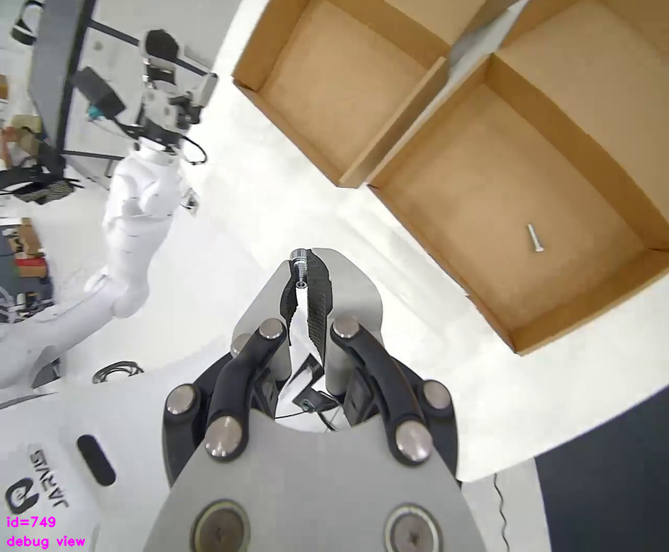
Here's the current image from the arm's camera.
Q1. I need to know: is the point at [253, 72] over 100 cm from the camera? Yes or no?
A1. No.

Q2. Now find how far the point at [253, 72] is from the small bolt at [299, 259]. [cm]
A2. Just about 52.2 cm.

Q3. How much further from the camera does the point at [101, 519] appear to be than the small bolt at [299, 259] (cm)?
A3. 11.8 cm farther.

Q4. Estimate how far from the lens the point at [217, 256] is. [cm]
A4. That's 176.5 cm.

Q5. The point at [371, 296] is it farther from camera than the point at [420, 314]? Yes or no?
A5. No.

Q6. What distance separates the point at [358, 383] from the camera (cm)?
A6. Looks like 7.9 cm.

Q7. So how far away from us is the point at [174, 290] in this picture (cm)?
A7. The depth is 209.9 cm.

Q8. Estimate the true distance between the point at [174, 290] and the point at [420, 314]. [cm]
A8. Around 217.5 cm, point to point.

